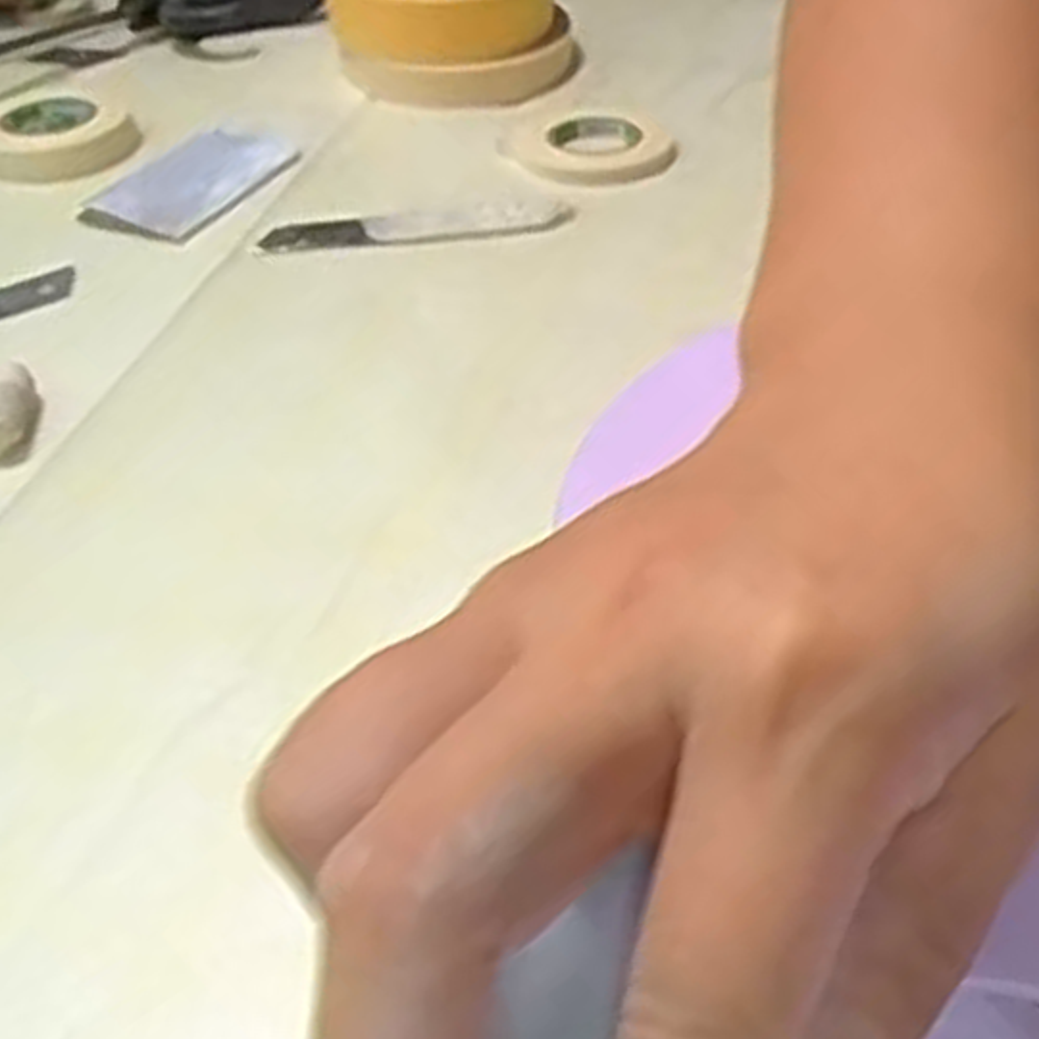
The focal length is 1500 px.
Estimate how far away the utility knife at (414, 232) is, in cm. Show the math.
Edges: (256, 244), (572, 212)
Physical size across the line of sight ≈ 10.6 cm
Size in the image = √((572 - 256)² + (244 - 212)²) = 318 px
Distance from the camera = focal length × physical size / size in the image = 1500 × 10.6 / 318 = 50.0 cm
